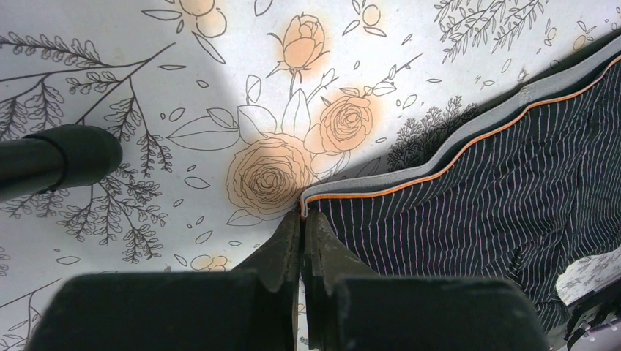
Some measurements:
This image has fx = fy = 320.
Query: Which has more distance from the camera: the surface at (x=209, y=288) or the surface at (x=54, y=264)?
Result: the surface at (x=54, y=264)
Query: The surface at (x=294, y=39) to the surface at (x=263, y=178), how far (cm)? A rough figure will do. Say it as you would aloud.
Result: six centimetres
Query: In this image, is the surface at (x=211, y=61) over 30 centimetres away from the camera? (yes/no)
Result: no
